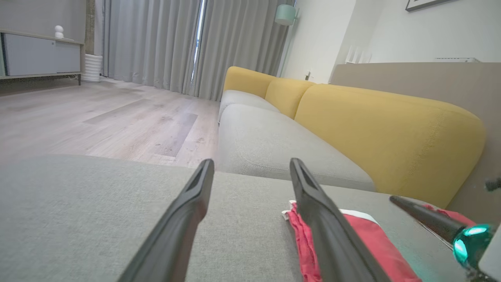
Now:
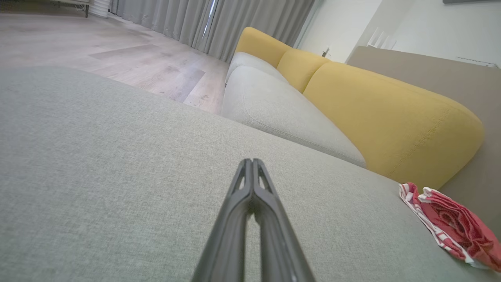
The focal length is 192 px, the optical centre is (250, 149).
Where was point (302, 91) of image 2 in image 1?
[293, 117]
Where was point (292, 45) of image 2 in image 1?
[275, 75]
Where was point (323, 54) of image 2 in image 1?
[306, 77]
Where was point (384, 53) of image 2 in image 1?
[363, 67]
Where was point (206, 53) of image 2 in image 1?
[197, 96]
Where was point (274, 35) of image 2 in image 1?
[256, 69]
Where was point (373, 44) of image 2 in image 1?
[351, 60]
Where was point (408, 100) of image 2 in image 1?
[399, 111]
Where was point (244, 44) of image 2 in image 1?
[230, 82]
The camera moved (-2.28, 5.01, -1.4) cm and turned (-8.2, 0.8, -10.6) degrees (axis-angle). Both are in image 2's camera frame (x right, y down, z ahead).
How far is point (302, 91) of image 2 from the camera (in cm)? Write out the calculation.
Same point in image 1: (293, 117)
Lens distortion: small
Corrected for the turn = (293, 117) rotated by (8.2, -0.8, 10.6) degrees = (299, 97)
Disparity in y = 97 − 91 = 6 px, too small to triangulate
Depth by eye ≈ 171.2 cm
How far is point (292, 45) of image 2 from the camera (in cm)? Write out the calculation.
Same point in image 1: (275, 75)
Lens distortion: small
Corrected for the turn = (275, 75) rotated by (8.2, -0.8, 10.6) degrees = (291, 48)
Disparity in y = 48 − 45 = 3 px, too small to triangulate
Depth by eye ≈ 338.1 cm
